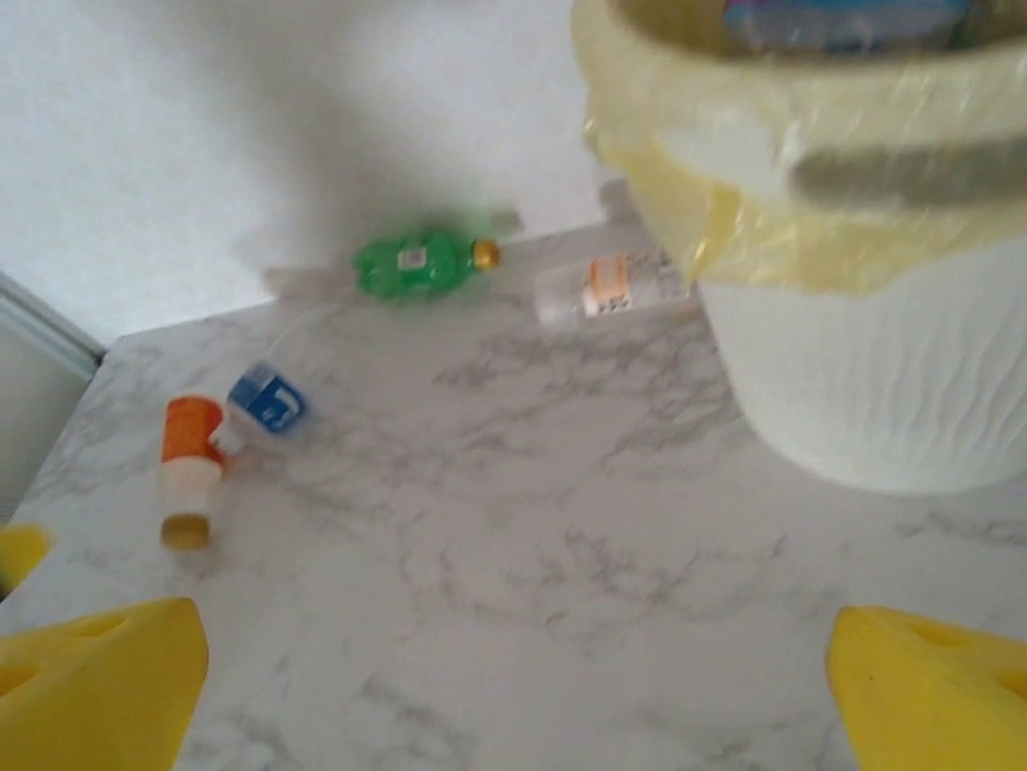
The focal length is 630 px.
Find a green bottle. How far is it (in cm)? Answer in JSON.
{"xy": [429, 264], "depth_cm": 62.4}
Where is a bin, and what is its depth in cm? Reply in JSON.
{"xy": [846, 193], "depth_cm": 20.3}
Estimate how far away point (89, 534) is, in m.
0.666
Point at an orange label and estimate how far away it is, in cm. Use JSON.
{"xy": [194, 416], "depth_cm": 62.5}
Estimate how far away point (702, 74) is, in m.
0.204
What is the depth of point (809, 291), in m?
0.241
